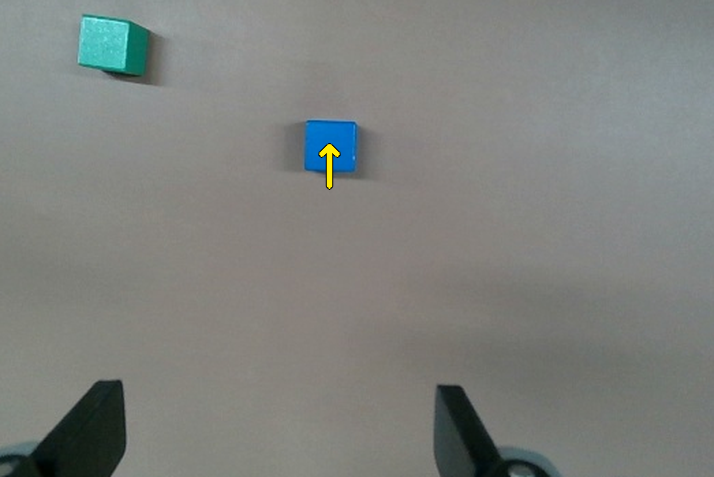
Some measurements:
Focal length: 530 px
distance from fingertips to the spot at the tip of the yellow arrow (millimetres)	383
